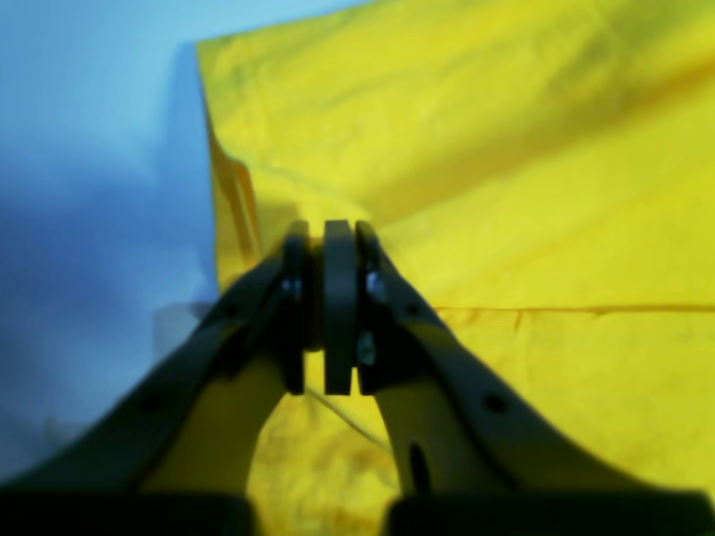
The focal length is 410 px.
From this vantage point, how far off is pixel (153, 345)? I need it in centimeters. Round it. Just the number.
18
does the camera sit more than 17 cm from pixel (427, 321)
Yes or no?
No.
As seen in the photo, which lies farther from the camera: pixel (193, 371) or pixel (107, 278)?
pixel (107, 278)
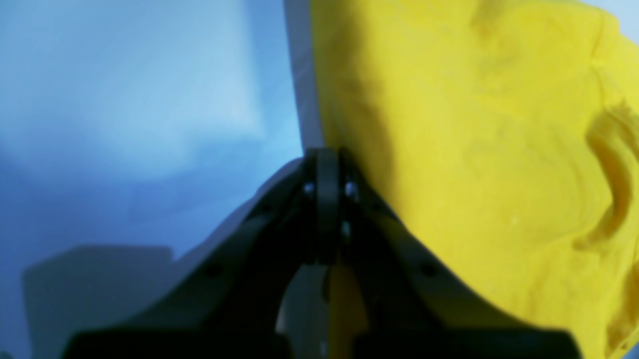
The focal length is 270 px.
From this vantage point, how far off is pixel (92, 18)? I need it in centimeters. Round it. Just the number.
10
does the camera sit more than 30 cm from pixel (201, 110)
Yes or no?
No.
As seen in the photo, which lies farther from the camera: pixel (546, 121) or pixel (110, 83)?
pixel (546, 121)
